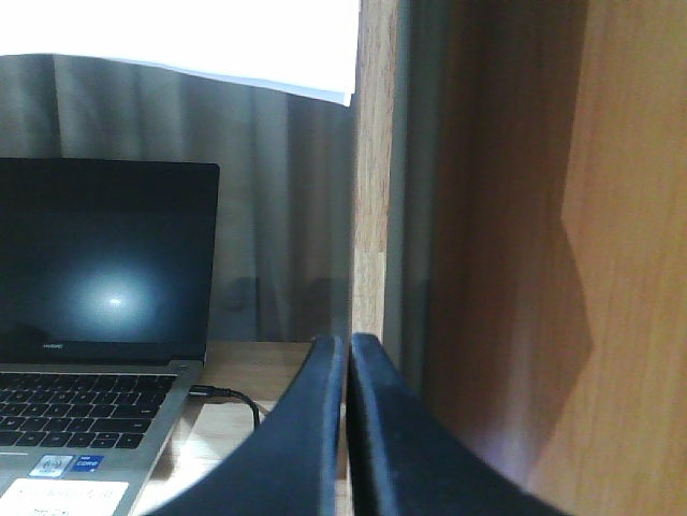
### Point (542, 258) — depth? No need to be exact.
approx. 41 cm

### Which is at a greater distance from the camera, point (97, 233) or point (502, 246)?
point (97, 233)

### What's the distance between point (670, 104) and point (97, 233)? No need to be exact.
approx. 52 cm

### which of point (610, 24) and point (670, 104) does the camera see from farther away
point (610, 24)

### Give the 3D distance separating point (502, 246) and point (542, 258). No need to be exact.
approx. 7 cm

